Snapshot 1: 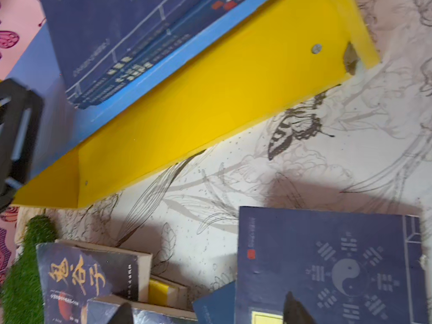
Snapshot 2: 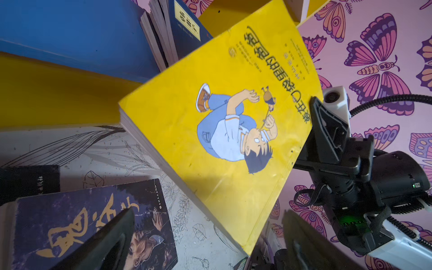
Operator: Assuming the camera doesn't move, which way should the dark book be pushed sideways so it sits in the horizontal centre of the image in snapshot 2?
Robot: right
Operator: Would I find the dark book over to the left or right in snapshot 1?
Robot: right
